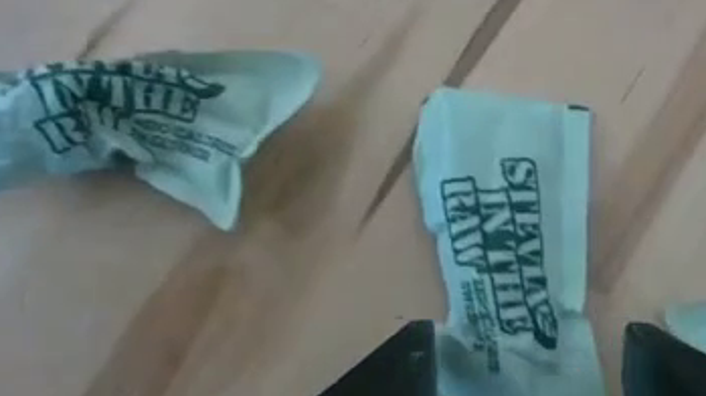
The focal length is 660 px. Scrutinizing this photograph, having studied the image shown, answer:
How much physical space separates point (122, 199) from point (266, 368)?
0.123 ft

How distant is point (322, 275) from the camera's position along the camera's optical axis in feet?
0.38

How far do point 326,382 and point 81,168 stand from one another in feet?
0.17

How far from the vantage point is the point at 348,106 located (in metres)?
0.12

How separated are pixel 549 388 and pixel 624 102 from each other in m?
0.06

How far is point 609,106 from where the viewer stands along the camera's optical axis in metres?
0.12

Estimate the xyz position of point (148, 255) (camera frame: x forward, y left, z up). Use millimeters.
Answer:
(117, 33, -10)

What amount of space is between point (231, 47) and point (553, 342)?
0.07 m

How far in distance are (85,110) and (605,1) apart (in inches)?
3.61

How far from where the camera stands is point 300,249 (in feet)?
0.38

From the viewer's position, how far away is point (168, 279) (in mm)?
116

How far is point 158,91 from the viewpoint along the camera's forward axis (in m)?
0.11

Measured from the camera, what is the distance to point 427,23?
0.397ft

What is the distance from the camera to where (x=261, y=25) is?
0.12 m

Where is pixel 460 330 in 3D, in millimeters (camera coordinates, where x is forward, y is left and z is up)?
(109, -18, -22)

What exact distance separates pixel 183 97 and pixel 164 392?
1.91 inches

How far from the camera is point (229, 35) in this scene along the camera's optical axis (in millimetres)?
122

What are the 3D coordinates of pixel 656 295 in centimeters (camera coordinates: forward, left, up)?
(11.2, -5.5, -1.8)
